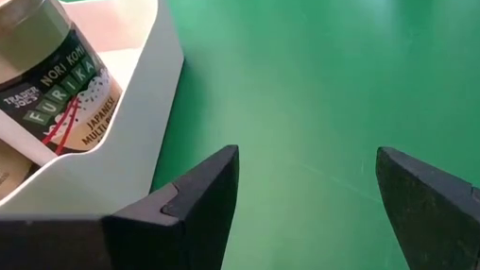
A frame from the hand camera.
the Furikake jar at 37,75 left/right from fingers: left 10.1 centimeters
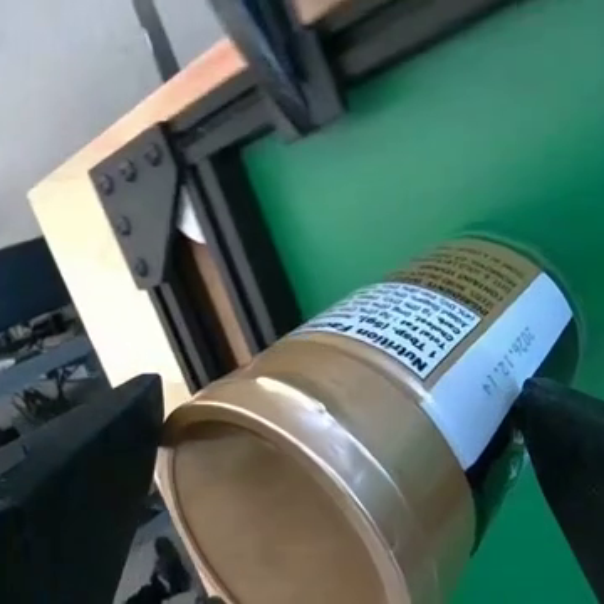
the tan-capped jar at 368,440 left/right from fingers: right 0.4 centimeters
